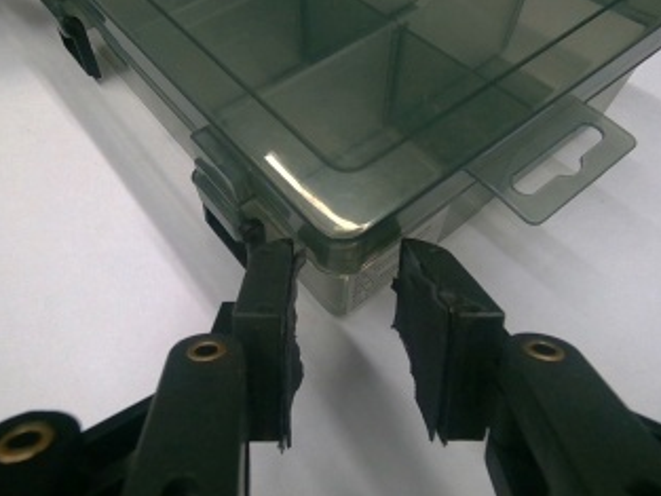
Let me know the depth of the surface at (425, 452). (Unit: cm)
11.2 cm.
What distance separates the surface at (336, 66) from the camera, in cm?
Depth: 12.3 cm.
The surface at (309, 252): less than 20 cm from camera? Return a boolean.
True
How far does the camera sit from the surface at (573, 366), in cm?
About 6.5 cm.
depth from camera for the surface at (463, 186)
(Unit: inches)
That's 4.4 in.
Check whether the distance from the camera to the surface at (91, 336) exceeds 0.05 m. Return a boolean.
True
